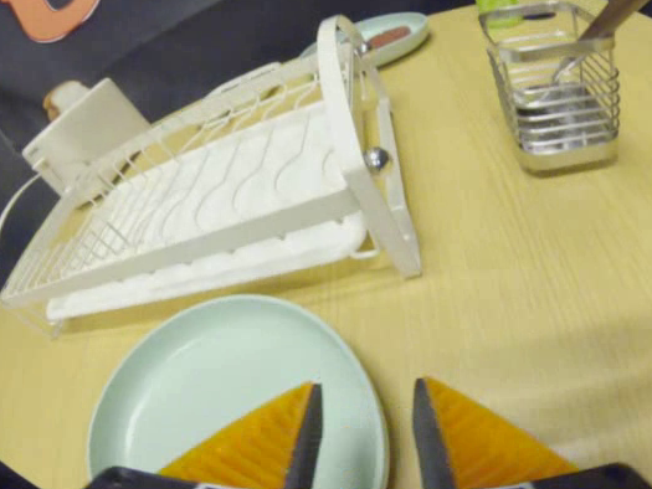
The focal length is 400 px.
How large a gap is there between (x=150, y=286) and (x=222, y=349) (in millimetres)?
87

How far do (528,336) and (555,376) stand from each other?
0.03 meters

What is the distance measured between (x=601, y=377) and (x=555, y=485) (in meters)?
0.10

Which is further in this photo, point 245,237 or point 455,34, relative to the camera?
point 455,34

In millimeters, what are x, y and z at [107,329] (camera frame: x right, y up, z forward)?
(-201, -89, 317)

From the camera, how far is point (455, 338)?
0.18m

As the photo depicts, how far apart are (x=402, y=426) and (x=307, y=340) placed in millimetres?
75

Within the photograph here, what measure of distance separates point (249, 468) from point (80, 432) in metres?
0.27

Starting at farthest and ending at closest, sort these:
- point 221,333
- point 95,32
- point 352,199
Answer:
point 95,32, point 221,333, point 352,199

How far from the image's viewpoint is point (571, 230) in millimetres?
193

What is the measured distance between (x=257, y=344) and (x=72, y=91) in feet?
2.12

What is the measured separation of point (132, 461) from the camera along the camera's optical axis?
0.21 metres

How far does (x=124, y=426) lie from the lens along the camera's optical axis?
0.738 ft

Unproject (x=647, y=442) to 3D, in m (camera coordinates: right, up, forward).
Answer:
(0.126, -0.096, 0.101)

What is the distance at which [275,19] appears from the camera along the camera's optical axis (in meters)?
0.67

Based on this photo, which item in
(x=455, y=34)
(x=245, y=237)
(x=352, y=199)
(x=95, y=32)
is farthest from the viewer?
(x=95, y=32)

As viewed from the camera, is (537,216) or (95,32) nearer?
(537,216)

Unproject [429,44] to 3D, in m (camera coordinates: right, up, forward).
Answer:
(0.137, 0.323, 0.481)

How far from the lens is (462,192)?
0.25m

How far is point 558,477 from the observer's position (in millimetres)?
62

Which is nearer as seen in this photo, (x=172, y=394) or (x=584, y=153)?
(x=584, y=153)

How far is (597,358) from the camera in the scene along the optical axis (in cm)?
14.0

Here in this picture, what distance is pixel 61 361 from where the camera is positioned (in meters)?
0.32
